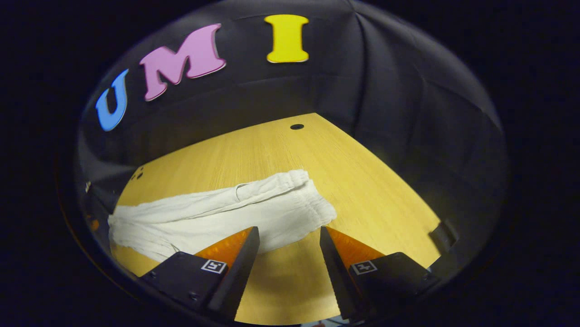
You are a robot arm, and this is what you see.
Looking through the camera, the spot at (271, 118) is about 0.58 m away.
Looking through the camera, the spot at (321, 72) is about 0.47 m away.
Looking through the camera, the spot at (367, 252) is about 0.08 m away.
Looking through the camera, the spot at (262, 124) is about 0.58 m away.
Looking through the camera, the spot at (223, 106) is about 0.48 m away.
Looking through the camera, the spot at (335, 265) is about 0.08 m away.
